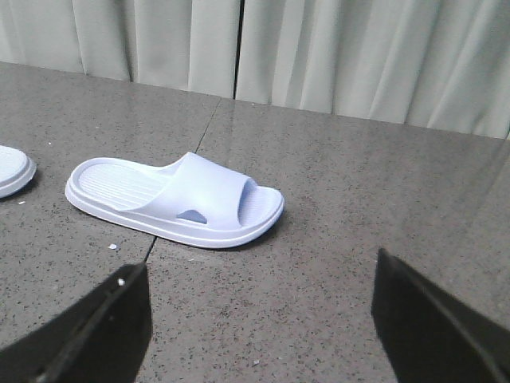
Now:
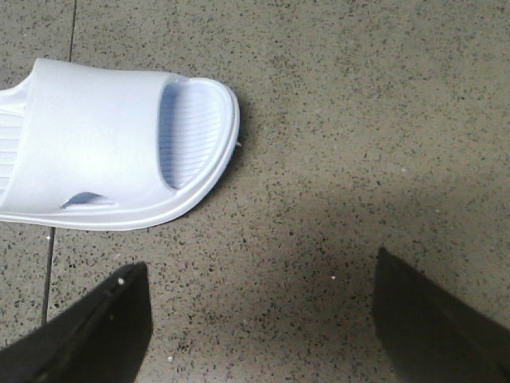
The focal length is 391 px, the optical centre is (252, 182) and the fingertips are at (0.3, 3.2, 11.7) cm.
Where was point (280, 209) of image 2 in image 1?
[297, 261]
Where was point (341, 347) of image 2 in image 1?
[329, 338]
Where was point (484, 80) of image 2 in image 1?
[425, 233]
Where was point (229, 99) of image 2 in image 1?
[280, 197]
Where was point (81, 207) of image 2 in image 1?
[186, 220]
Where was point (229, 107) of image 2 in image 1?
[279, 200]
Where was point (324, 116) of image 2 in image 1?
[330, 227]
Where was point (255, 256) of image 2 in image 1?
[278, 279]
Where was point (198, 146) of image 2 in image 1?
[257, 212]
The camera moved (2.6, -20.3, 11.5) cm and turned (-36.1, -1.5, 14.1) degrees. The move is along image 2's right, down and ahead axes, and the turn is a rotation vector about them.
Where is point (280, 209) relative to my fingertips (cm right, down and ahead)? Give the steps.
Same point in image 1: (297, 261)
Lens distortion: small
Corrected for the turn = (297, 261) rotated by (36.1, 1.5, -14.1) degrees = (299, -12)
Disparity in y = -12 - 209 = -221 px
Pixels from centre = -12 - 182 = -194 px
Depth = (focal length · move down - pixels from centre · move ahead) / disparity = (391 · (-20.3) - (-194) · 11.5) / (-221) = (-7937.3 - (-2231)) / (-221) = -5706.3 / (-221) = 25.8 cm
Right of the camera = (x - centre x) · depth / focal length = (280 - 252) · 25.8 / 391 = 1.8 cm
Down from the camera = (y - centre y) · depth / focal length = (209 - 182) · 25.8 / 391 = 1.8 cm
From the fingertips = (right, down, depth) - fingertips = (1.8, 1.8, 25.8) - (0.3, 3.2, 11.7) = (1.5, -1.4, 14.1) cm
Between the fingers? no
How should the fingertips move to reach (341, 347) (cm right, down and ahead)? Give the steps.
Same point in image 1: (329, 338)
Lens distortion: small
Corrected for the turn = (329, 338) rotated by (36.1, 1.5, -14.1) degrees = (342, 60)
Disparity in y = 60 - 347 = -287 px
Pixels from centre = 60 - 182 = -122 px
Depth = (focal length · move down - pixels from centre · move ahead) / disparity = (391 · (-20.3) - (-122) · 11.5) / (-287) = (-7937.3 - (-1403)) / (-287) = -6534.3 / (-287) = 22.8 cm
Right of the camera ≈ 5.1 cm
Down from the camera ≈ 9.5 cm
From the fingertips = (right, down, depth) - fingertips = (5.1, 9.5, 22.8) - (0.3, 3.2, 11.7) = (4.8, 6.3, 11.1) cm
Between the fingers? no
